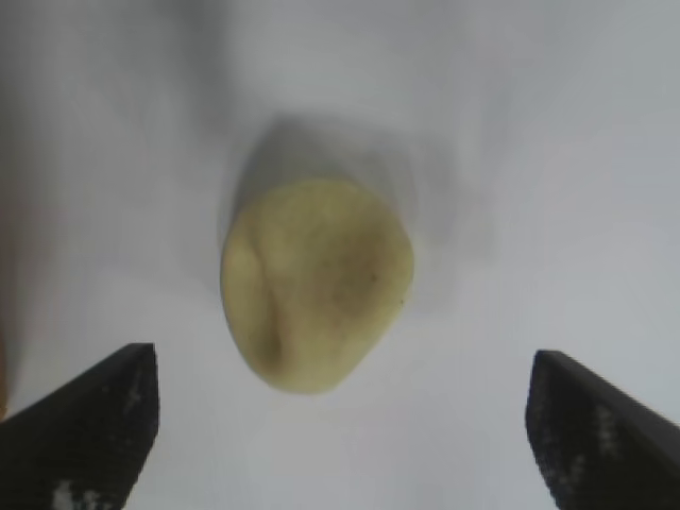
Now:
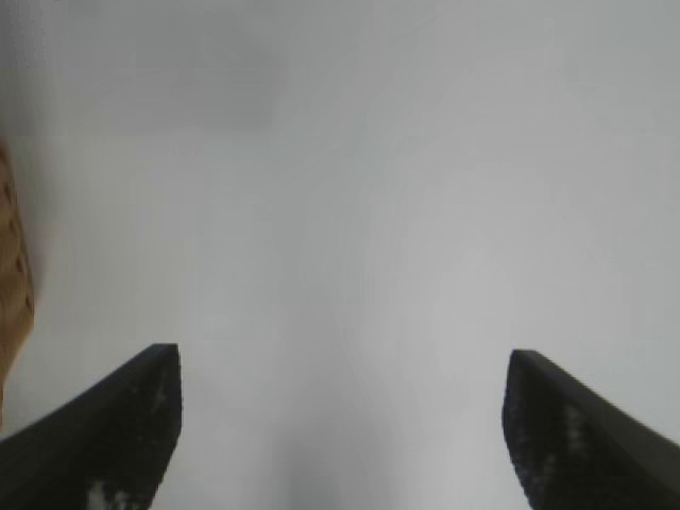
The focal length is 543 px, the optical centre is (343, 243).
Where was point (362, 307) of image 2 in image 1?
[509, 483]
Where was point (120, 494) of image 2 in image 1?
on the gripper
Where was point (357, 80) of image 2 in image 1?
[528, 98]
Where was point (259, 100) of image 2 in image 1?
[357, 129]
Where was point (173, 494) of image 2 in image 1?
out of view
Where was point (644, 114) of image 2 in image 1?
out of view
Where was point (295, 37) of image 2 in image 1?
[425, 26]
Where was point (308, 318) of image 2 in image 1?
[414, 491]
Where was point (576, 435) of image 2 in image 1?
on the gripper
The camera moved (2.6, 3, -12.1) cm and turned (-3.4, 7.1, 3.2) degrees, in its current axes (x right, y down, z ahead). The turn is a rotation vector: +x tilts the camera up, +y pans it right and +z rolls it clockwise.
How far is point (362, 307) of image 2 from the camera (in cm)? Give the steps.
In image 1: (509, 483)
Lens distortion: small
Corrected for the turn = (509, 483) rotated by (3.4, -7.1, -3.2) degrees = (446, 432)
Disparity in y = 432 - 307 = 125 px
Pixels from centre = 432 - 243 = 189 px
Depth = (focal length * move down - pixels from centre * move ahead) / disparity = (543 * 3 - 189 * (-12.1)) / 125 = (1629 - (-2286.9)) / 125 = 3915.9 / 125 = 31.3 cm
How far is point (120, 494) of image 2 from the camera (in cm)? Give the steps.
In image 1: it moves with the camera, so can't triangulate
Depth ≈ 9.2 cm
